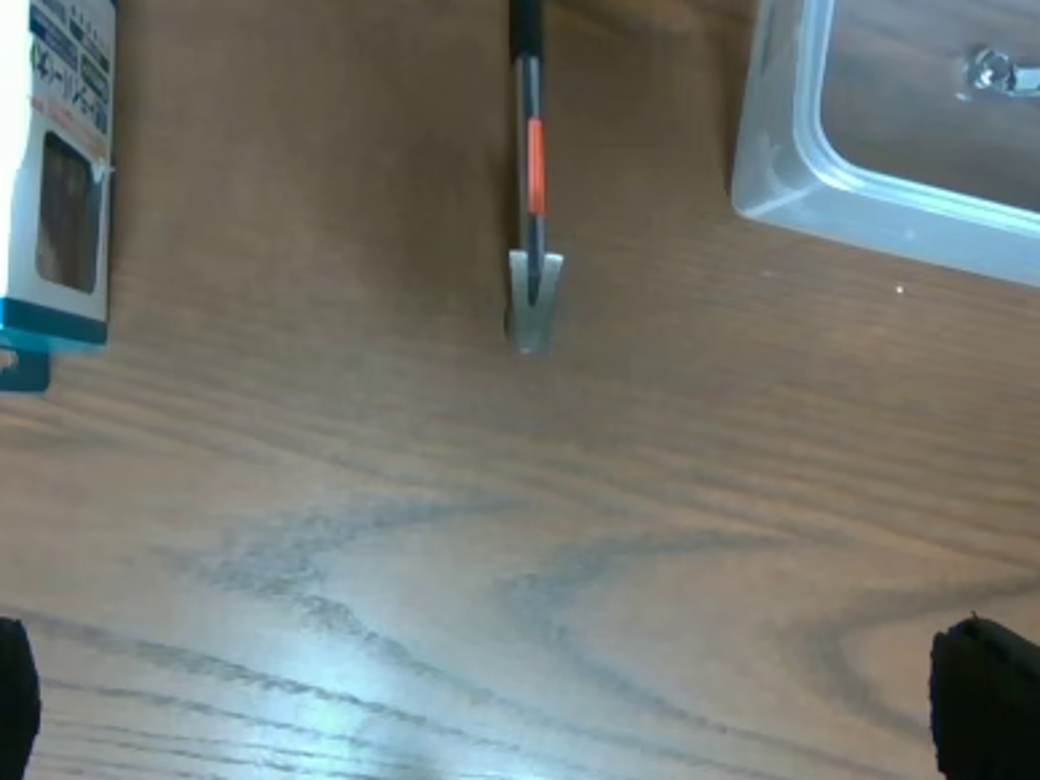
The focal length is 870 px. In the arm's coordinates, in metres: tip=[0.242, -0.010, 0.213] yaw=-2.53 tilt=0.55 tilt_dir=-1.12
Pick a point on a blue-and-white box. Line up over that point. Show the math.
Blue-and-white box: at (25, 4)
Going straight down, the gripper lands at: (455, 498)
Error right in the image: about -0.126 m
Error up in the image: about 0.144 m
Image right, in the arm's axes = (cos(yaw), sin(yaw)) = (cos(-2.53), sin(-2.53)) = (-0.819, -0.574)
Image up, in the arm's axes = (-sin(yaw), cos(yaw)) = (0.574, -0.819)
Move = error right * image right + error up * image up = -0.126 * (-0.819, -0.574) + 0.144 * (0.574, -0.819) = (0.186, -0.046) m
New position = tip + move = (0.242, -0.010) + (0.186, -0.046) = (0.428, -0.056) m
Distance to move = sqrt(0.186^2 + (-0.046)^2) = 0.192 m
Lined up before the move (within 0.02 m)? 0.192 >= 0.02, so no
